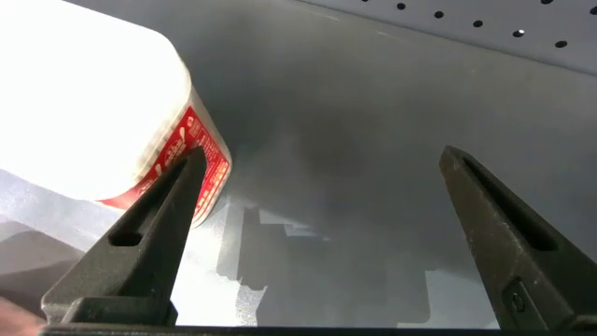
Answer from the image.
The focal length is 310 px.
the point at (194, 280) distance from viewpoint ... 16.0 centimeters
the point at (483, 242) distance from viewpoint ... 9.5 centimeters
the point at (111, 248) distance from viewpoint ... 7.7 centimeters
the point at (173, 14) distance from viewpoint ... 25.0 centimeters
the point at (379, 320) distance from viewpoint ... 14.8 centimeters
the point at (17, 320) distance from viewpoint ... 15.2 centimeters
